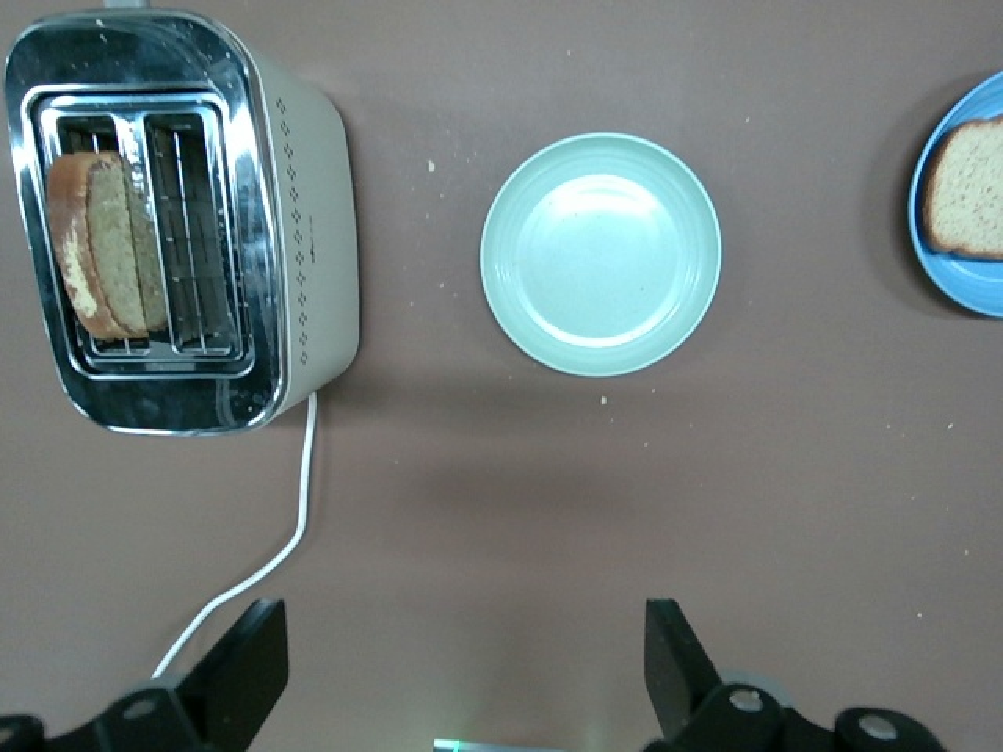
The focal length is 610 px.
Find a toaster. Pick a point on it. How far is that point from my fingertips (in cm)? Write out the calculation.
Where the fingertips would meet: at (468, 612), depth ~ 16.4 cm
Toaster: at (231, 148), depth ~ 34.4 cm
Forward = object depth - fingertip depth = 34.4 - 16.4 = 18.0 cm
Right of the fingertips ~ -14.7 cm
Down from the fingertips ~ -19.6 cm
Straight-line distance = sqrt(forward**2 + right**2 + down**2) = sqrt(18.0**2 + (-14.7)**2 + (-19.6)**2) = 30.4 cm
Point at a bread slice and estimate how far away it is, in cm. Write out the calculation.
Pixel: (963, 196)
Edge pixels: (963, 124), (963, 254)
Apparent size = 254 - 124 = 130 px
Real size ~ 10.1 cm
Depth = focal length * real size / apparent size = 610 * 10.1 / 130 = 47.4 cm
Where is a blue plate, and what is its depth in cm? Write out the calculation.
Pixel: (601, 242)
Edge pixels: (601, 133), (601, 375)
Apparent size = 375 - 133 = 242 px
Real size ~ 19.8 cm
Depth = focal length * real size / apparent size = 610 * 19.8 / 242 = 49.9 cm
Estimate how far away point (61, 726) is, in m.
0.669
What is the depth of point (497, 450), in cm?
57.0
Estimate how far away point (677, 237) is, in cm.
50.8
